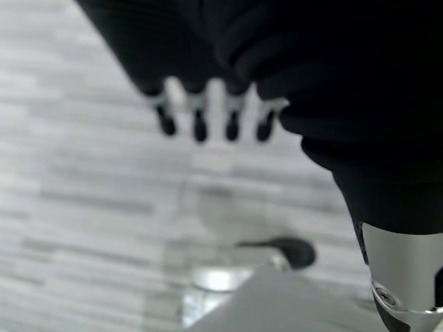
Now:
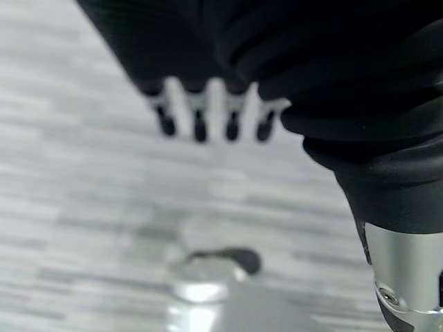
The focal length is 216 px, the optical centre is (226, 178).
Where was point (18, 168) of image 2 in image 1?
[5, 142]
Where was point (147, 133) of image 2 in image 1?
[125, 105]
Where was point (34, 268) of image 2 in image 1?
[18, 237]
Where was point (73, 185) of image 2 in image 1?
[53, 158]
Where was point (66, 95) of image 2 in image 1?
[50, 69]
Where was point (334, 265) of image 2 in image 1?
[320, 246]
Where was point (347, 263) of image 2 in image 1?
[334, 244]
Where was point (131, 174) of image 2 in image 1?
[109, 147]
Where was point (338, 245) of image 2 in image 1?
[325, 225]
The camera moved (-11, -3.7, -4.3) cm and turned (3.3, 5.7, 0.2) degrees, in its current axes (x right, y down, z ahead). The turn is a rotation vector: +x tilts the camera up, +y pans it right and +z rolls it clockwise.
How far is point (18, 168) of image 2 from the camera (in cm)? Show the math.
Match in image 1: (5, 142)
Lens distortion: small
Corrected for the turn = (5, 142) rotated by (-3.3, -5.7, -0.2) degrees = (-42, 152)
Shift in x = -42 - 18 = -60 px
Pixels from centre = -42 - 226 = -268 px
Depth = (focal length * move right - pixels from centre * move ahead) / shift = (216 * (-11) - (-268) * (-4.3)) / (-60) = (-2376 - 1152.4) / (-60) = -3528.4 / (-60) = 58.8 cm
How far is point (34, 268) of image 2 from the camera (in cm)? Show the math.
Match in image 1: (18, 237)
Lens distortion: small
Corrected for the turn = (18, 237) rotated by (-3.3, -5.7, -0.2) degrees = (-33, 259)
Shift in x = -33 - 34 = -67 px
Pixels from centre = -33 - 226 = -259 px
Depth = (focal length * move right - pixels from centre * move ahead) / shift = (216 * (-11) - (-259) * (-4.3)) / (-67) = (-2376 - 1113.7) / (-67) = -3489.7 / (-67) = 52.1 cm
